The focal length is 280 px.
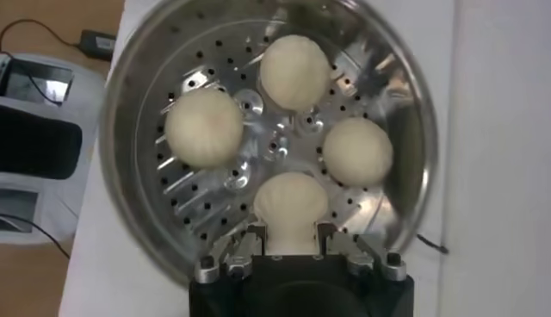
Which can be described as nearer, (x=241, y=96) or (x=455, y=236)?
(x=241, y=96)

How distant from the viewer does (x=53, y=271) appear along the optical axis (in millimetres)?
1020

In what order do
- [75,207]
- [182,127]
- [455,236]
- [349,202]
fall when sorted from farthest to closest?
[75,207]
[455,236]
[349,202]
[182,127]

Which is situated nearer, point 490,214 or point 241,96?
point 241,96

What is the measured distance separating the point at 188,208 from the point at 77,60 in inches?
46.39

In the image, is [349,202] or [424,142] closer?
[424,142]

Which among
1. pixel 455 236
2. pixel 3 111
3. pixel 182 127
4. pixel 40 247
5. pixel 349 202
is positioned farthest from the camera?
pixel 40 247

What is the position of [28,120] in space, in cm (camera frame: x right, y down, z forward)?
(-69.3, -12.1, 78.2)

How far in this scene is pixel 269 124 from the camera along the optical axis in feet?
1.011

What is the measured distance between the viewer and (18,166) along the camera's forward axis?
77.8 centimetres

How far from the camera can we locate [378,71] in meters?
0.303

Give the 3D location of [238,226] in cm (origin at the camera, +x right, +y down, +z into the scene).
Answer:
(-4.1, 6.4, 29.3)

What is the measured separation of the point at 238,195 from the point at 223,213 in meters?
0.024

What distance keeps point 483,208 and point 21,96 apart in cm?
128.9

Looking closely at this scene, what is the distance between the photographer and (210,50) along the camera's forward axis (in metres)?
0.306

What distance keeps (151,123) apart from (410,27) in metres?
0.492

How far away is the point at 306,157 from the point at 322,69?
0.092m

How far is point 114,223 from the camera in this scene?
0.406 meters

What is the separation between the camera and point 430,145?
270mm

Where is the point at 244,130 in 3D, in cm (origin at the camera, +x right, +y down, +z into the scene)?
(-3.6, -3.6, 30.4)

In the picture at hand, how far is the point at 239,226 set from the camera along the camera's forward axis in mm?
293

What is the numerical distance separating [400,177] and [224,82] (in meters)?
0.212

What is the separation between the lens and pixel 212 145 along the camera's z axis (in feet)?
0.855
